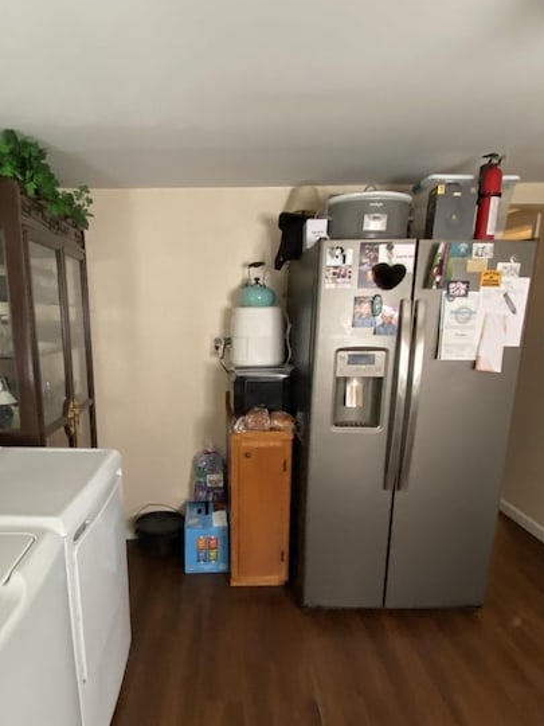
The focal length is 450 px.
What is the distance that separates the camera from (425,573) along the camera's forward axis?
2.20m

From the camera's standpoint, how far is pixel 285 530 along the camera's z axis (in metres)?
2.32

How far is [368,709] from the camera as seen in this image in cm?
161

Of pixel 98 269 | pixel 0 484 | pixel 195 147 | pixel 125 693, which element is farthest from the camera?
pixel 98 269

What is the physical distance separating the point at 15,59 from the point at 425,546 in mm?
2409

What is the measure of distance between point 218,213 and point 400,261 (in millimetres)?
1156

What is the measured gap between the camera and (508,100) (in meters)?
1.75

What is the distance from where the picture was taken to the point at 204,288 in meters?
2.73

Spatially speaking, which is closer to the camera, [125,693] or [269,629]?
[125,693]

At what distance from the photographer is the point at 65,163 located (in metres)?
2.16

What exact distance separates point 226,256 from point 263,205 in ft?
1.14

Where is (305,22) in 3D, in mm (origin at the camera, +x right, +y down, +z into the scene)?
(63, -782, 1213)

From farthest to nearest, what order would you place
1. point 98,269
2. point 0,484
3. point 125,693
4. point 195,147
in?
point 98,269 > point 195,147 > point 125,693 > point 0,484

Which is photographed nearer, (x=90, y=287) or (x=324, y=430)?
(x=324, y=430)

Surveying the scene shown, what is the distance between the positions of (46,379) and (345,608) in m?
1.85

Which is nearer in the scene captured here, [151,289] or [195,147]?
[195,147]

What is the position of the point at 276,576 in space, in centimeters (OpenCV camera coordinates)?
(2, 118, 235)

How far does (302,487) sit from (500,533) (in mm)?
1768

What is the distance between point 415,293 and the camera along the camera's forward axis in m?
2.07

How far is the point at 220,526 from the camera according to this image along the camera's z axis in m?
2.44

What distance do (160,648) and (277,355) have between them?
1.55 metres

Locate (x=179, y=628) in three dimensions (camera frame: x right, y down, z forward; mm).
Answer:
(-445, 1276, 1964)

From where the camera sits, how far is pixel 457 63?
1.46 meters
